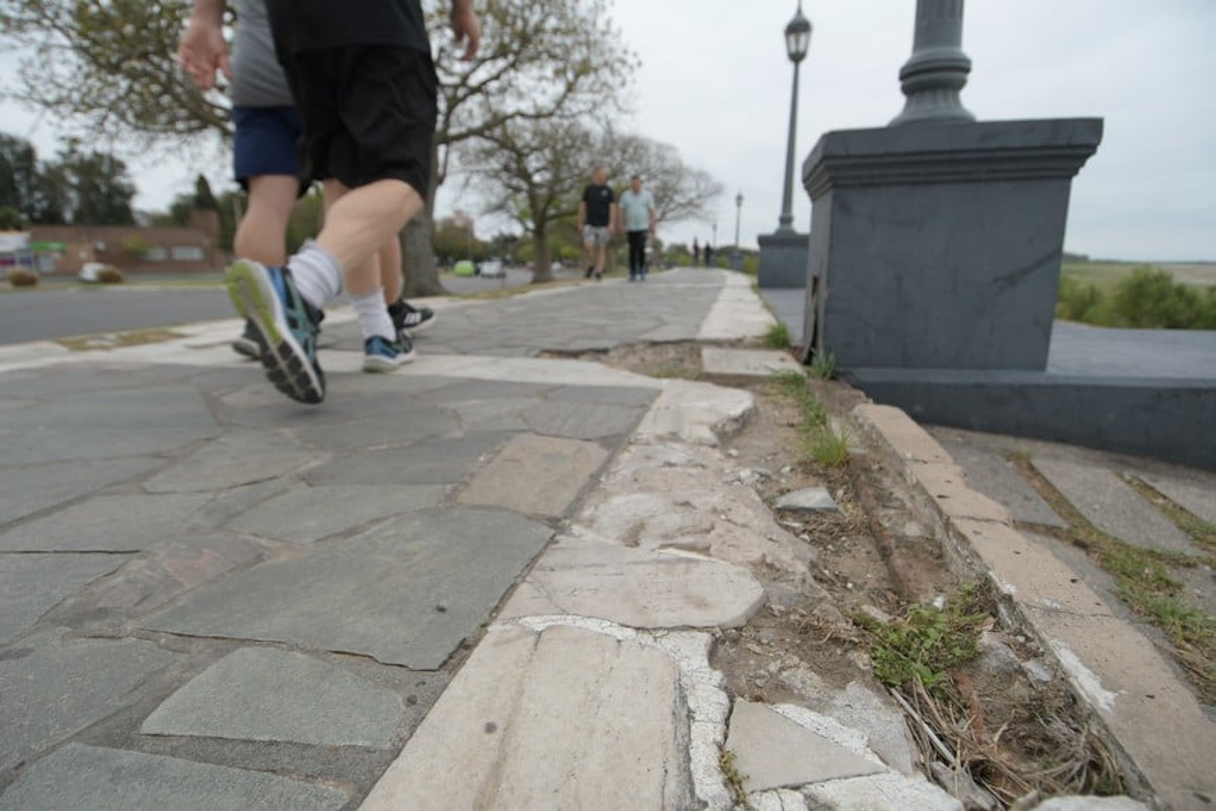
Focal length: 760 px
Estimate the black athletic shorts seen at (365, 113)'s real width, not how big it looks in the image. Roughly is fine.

About 0.4 m

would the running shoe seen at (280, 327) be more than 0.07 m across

Yes

